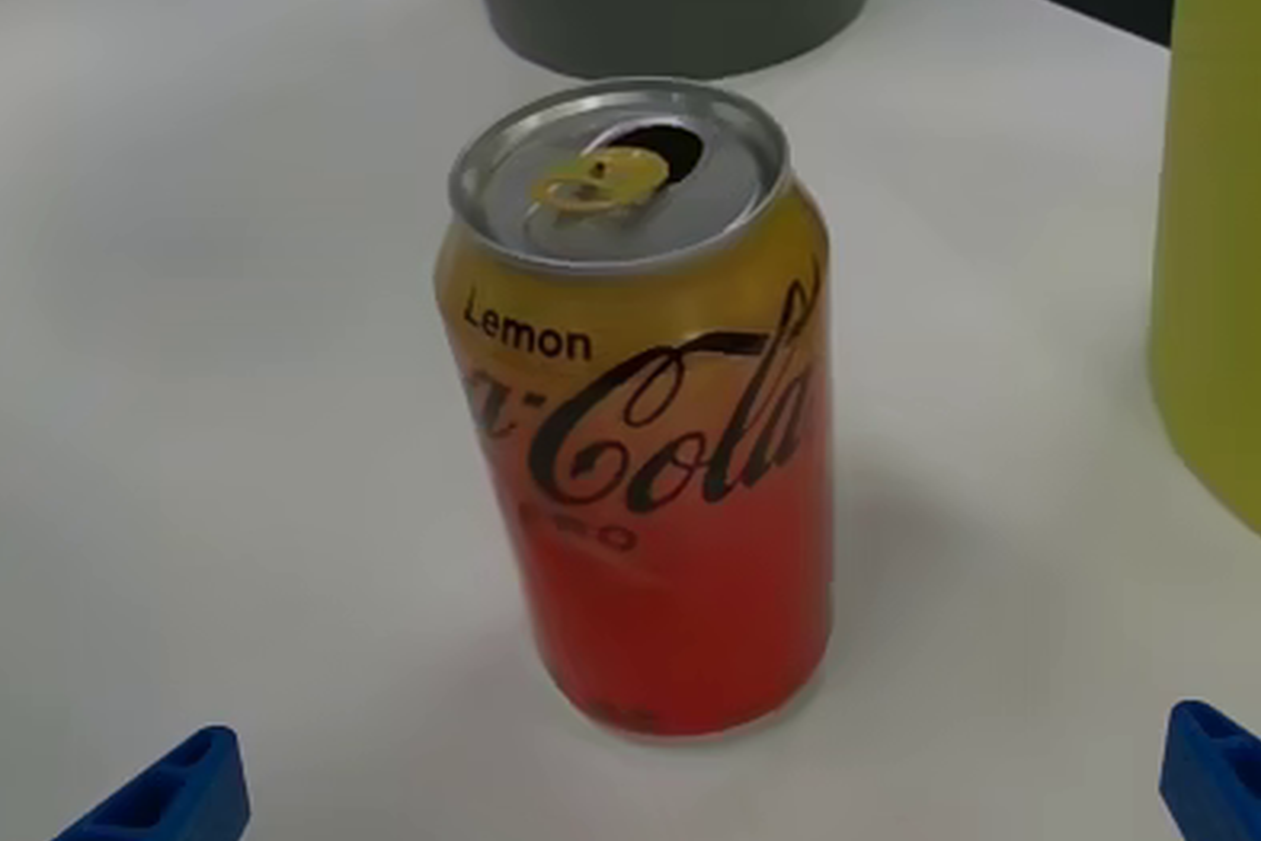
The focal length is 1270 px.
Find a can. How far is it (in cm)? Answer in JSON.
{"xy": [641, 414], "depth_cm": 19.3}
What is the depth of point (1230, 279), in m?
0.267
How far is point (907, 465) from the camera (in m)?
0.318
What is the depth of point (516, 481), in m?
0.212
